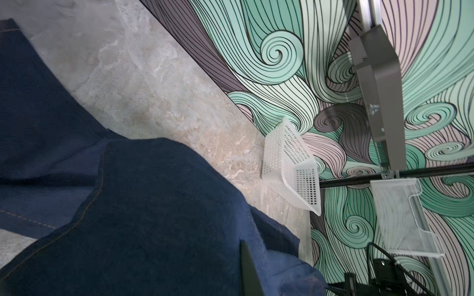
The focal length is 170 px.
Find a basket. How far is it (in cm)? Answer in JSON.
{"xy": [290, 175], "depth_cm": 77.3}
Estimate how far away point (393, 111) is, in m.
0.363
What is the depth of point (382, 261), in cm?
51.5
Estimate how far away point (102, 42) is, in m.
0.298
